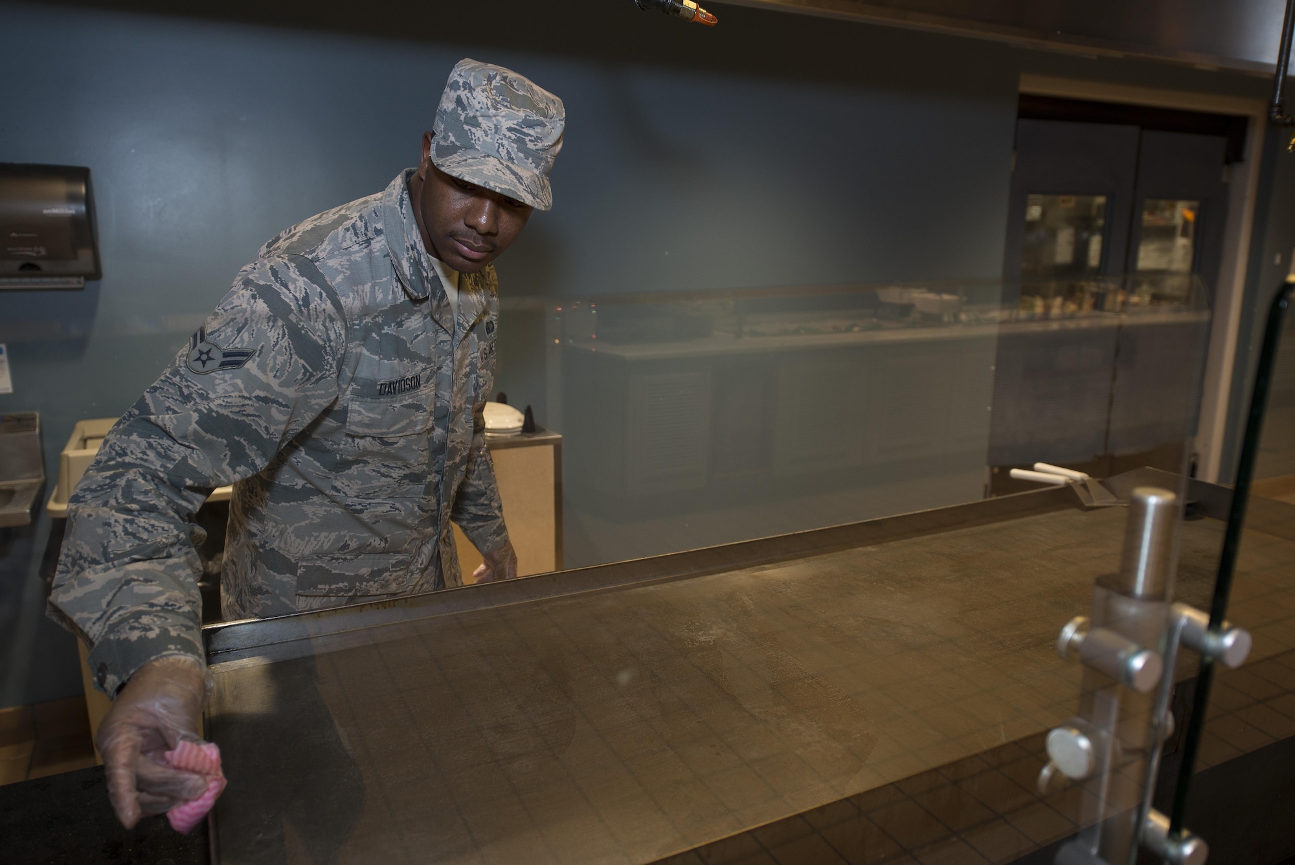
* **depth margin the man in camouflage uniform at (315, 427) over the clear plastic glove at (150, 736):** 63 cm
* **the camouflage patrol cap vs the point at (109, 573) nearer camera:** the point at (109, 573)
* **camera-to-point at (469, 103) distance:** 163 cm
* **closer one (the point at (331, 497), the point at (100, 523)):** the point at (100, 523)
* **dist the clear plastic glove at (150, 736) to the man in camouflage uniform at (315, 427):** 68 cm
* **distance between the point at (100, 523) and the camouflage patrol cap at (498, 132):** 70 cm
